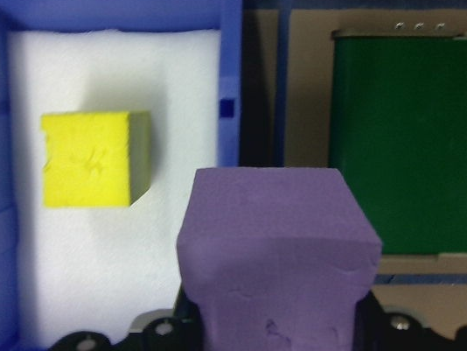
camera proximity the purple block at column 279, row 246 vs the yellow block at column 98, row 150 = purple block
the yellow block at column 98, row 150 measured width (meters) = 0.075
